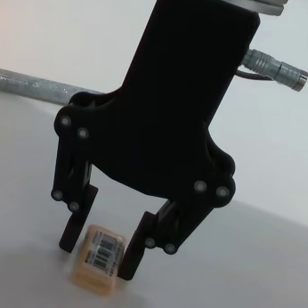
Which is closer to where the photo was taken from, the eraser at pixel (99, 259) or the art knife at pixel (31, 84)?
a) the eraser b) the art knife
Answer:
a)
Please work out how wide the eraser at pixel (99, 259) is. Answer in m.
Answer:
0.022 m
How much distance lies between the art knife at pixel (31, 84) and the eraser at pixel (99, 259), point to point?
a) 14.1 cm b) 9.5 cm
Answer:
a)
